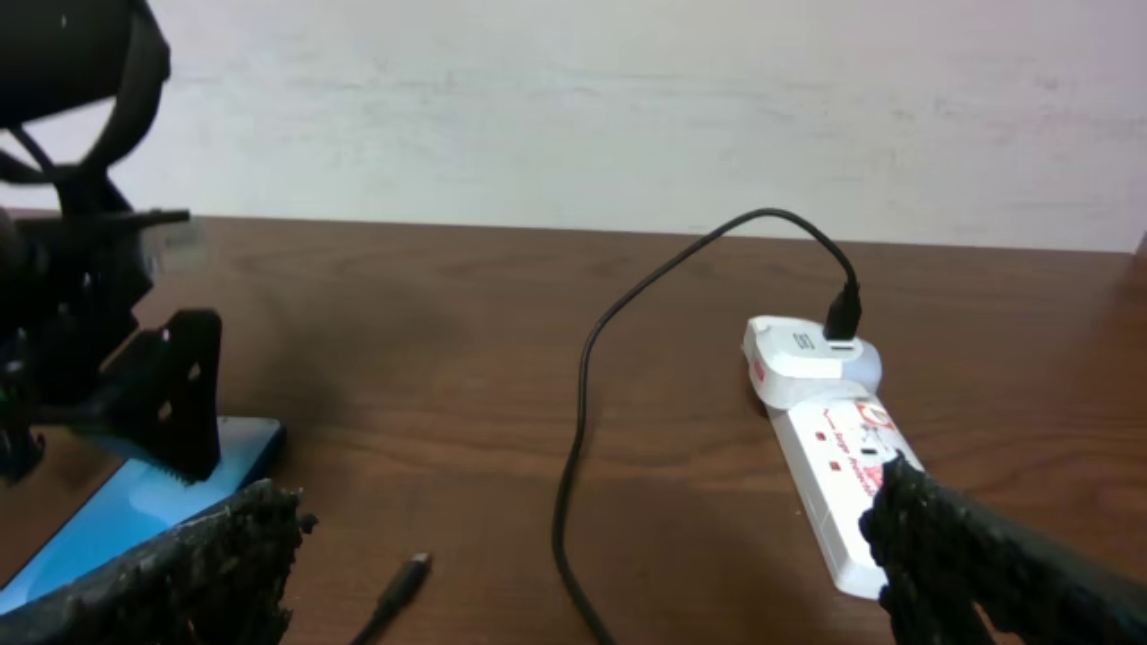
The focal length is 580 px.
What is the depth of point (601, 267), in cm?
53.8
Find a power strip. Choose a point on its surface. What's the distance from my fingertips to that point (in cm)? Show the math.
Where the fingertips would meet: pixel (567, 533), depth ≈ 9.5 cm
Power strip: pixel (814, 375), depth ≈ 32.6 cm
Ahead = object depth − fingertip depth = 32.6 − 9.5 = 23.1 cm
Right of the fingertips ≈ 13.9 cm
Down from the fingertips ≈ -0.4 cm
Distance = √(ahead² + right² + down²) = √(23.1² + 13.9² + (-0.4)²) = 27.0 cm
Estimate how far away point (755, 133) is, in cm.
55.7
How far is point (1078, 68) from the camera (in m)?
0.51
